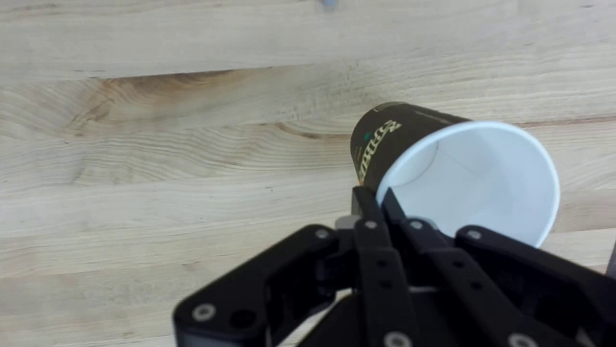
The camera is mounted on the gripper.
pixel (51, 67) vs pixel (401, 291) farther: pixel (51, 67)
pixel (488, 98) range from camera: 28.1 cm
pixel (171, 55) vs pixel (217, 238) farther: pixel (217, 238)
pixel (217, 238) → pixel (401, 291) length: 25.7 cm
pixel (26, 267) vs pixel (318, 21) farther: pixel (26, 267)
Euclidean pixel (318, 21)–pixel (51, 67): 19.6 cm
